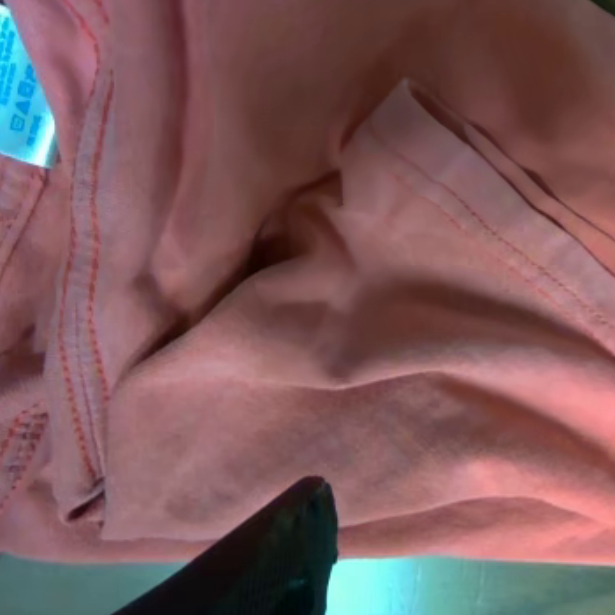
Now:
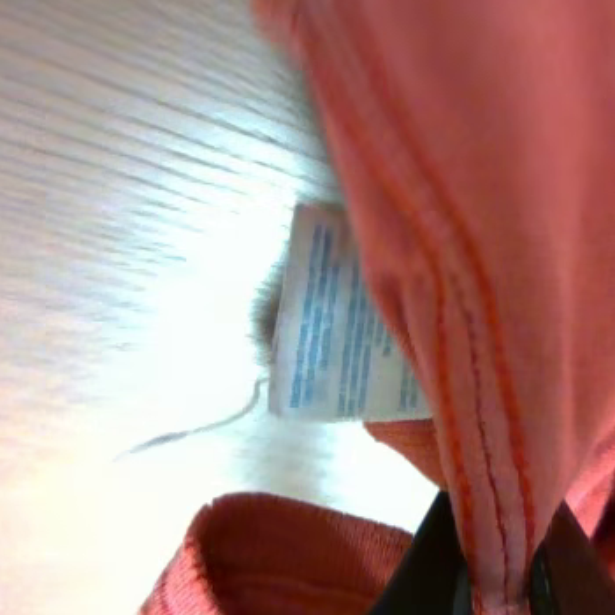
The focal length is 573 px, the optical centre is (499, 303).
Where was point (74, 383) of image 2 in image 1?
out of view
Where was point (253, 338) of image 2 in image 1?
out of view
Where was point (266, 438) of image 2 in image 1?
out of view
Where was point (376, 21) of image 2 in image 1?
out of view
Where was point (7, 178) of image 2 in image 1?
out of view
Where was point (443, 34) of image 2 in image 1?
out of view
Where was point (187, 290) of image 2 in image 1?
out of view
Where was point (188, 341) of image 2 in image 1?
out of view
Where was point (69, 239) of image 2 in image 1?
out of view
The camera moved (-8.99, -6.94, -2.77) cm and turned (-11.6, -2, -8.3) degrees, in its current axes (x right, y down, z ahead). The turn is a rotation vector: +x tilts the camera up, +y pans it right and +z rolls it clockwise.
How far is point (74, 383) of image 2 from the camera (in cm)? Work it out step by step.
Match in image 1: out of view, so can't triangulate
Depth by eye ~ 15.3 cm
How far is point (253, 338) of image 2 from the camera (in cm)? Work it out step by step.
Match in image 1: out of view, so can't triangulate
Depth by eye ~ 15.7 cm
